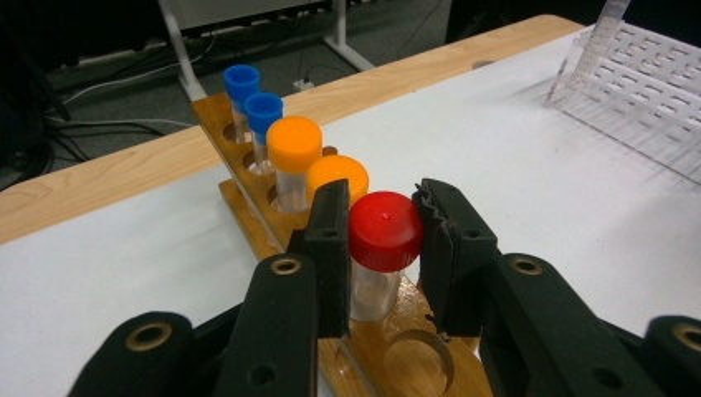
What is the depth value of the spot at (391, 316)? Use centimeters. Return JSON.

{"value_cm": 12.3}

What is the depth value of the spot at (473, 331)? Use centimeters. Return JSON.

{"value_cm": 8.0}

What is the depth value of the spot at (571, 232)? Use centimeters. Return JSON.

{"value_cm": 26.1}

